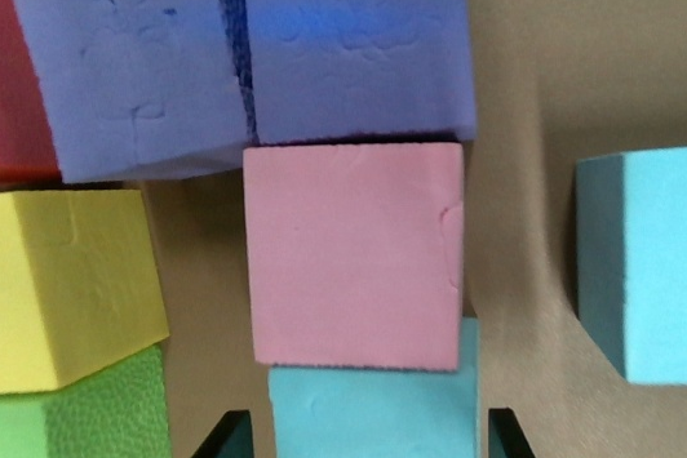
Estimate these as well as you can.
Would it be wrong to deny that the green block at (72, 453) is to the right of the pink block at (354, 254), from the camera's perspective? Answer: no
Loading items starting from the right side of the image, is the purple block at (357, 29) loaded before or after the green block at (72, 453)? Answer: before
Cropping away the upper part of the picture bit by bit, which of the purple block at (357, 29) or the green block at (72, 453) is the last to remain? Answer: the green block
